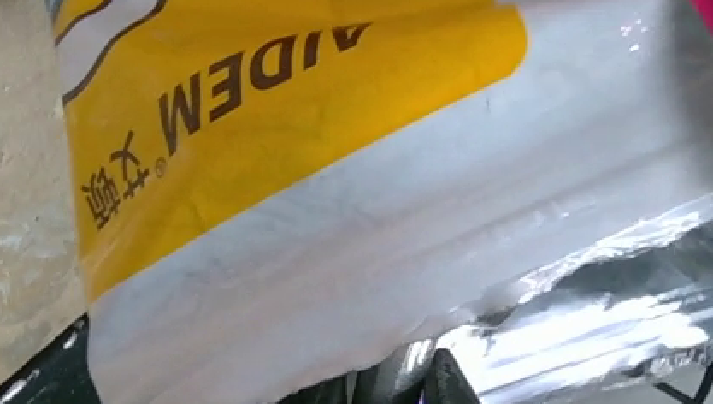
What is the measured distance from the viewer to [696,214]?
0.08 m

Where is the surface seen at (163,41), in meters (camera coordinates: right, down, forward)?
(-0.026, -0.022, 0.105)

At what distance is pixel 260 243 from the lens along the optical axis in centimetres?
9.4

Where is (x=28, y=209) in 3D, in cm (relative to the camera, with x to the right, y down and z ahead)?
(-10.3, 0.3, 24.1)

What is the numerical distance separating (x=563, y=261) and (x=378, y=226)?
23 mm

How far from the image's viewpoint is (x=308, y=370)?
0.09m

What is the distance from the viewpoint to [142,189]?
0.333 ft

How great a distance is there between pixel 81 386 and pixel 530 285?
0.23 meters

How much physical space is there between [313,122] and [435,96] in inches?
0.60

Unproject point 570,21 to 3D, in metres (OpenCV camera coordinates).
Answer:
(0.024, -0.020, 0.082)

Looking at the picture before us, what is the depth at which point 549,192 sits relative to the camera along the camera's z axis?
88 millimetres

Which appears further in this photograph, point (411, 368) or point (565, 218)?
point (411, 368)

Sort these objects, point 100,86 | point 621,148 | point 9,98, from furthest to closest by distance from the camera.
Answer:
point 9,98 > point 100,86 > point 621,148

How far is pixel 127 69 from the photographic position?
10.7 centimetres

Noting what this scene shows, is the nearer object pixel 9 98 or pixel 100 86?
pixel 100 86

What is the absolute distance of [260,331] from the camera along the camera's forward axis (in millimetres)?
93

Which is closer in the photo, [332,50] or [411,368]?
[332,50]

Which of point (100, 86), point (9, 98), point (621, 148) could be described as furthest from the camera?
point (9, 98)

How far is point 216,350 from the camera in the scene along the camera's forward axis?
0.314 ft

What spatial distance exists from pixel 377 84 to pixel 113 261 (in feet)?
0.14

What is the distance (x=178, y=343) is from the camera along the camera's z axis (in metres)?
0.10

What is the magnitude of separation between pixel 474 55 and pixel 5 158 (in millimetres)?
187
